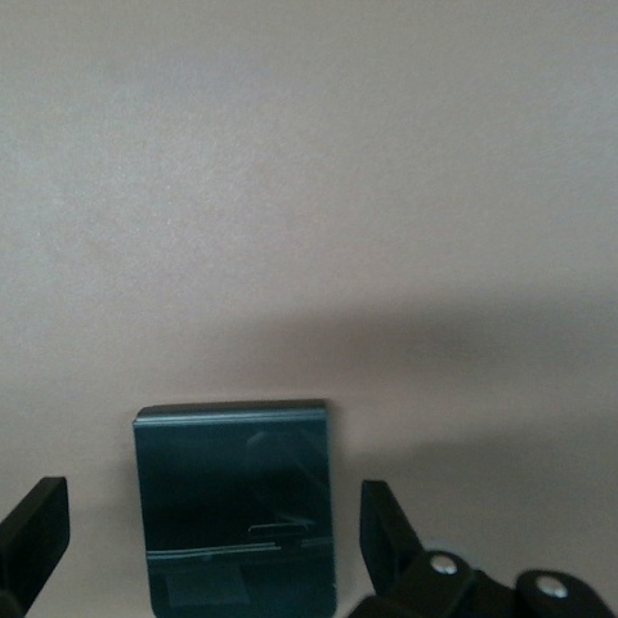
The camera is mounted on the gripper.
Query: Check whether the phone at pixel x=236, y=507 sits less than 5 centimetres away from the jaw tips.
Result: yes
